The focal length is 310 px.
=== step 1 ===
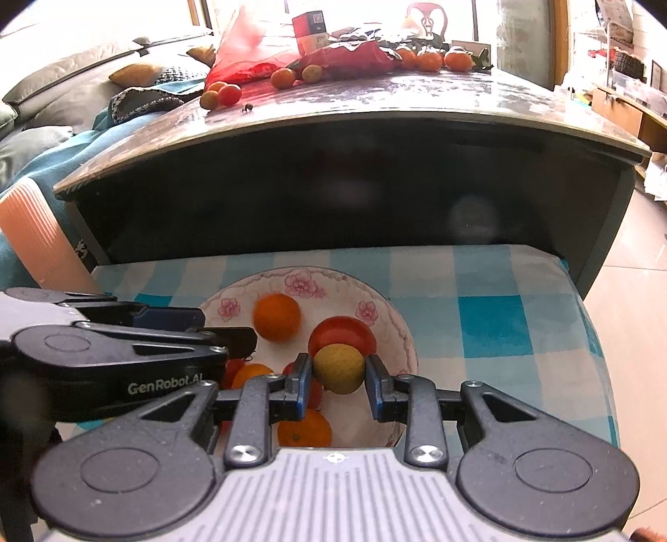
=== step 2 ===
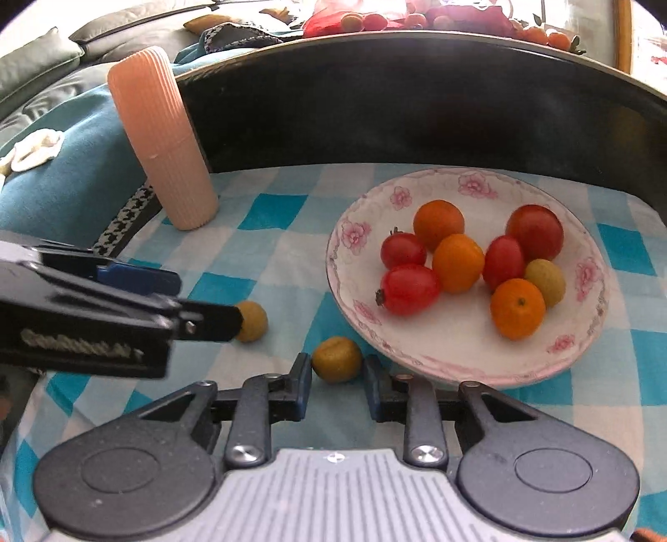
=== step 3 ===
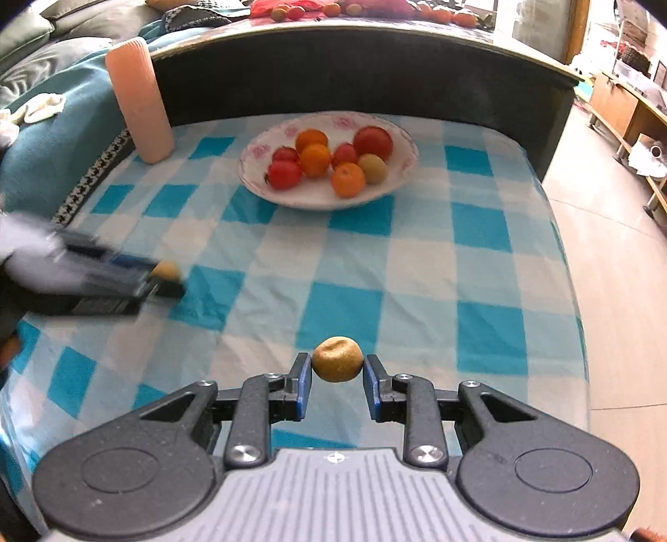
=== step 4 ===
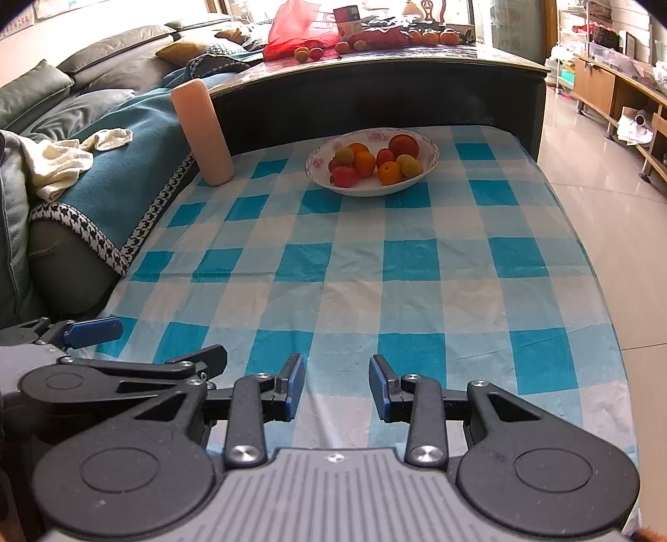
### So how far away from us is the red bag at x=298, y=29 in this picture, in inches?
about 26.0 in

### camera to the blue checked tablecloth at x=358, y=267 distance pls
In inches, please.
about 12.2 in

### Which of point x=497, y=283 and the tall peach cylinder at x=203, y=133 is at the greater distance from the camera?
the tall peach cylinder at x=203, y=133

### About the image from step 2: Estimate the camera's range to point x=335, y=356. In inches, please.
about 5.4 in

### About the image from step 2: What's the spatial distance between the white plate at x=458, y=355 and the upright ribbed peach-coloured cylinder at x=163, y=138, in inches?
about 11.0 in

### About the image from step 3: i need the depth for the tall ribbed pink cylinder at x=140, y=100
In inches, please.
about 11.2 in

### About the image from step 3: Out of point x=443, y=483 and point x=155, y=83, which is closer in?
point x=443, y=483

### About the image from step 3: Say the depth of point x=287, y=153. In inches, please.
about 11.7 in

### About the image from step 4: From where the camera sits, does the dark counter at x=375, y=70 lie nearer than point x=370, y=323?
no

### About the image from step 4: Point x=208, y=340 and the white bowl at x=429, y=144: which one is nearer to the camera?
point x=208, y=340

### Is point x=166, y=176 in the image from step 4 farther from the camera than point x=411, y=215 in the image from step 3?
yes

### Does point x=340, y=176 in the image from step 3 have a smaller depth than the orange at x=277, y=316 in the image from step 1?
no

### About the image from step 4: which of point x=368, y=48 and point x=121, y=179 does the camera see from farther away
point x=368, y=48

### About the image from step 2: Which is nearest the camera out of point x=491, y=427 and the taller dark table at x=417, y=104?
point x=491, y=427

